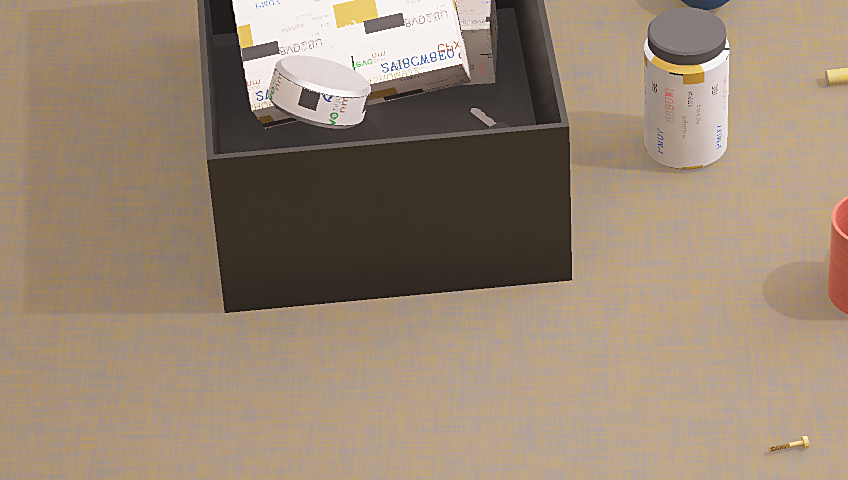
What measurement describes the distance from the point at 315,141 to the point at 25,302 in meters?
0.319

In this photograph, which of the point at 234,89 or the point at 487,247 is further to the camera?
the point at 234,89

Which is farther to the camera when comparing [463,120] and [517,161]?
[463,120]

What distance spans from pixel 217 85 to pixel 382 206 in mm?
357

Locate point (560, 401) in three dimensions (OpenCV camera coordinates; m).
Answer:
(0.113, 0.133, 2.577)

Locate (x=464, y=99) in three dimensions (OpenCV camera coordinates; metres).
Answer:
(0.037, -0.130, 2.882)

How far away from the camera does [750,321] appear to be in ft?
8.662

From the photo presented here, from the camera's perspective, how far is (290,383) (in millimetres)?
2608

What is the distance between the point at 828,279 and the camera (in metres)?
2.656

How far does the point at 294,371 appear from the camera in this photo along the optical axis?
2.618m

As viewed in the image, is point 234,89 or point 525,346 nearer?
point 525,346

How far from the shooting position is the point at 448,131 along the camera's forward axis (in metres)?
2.847

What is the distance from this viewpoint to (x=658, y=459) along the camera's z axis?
2.520 m

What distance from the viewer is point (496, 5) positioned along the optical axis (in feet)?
9.785

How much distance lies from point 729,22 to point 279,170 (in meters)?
0.575

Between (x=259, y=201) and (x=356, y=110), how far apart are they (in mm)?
127

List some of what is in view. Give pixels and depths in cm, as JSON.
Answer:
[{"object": "can", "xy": [319, 91], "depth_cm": 263.9}]

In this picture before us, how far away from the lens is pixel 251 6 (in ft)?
9.046
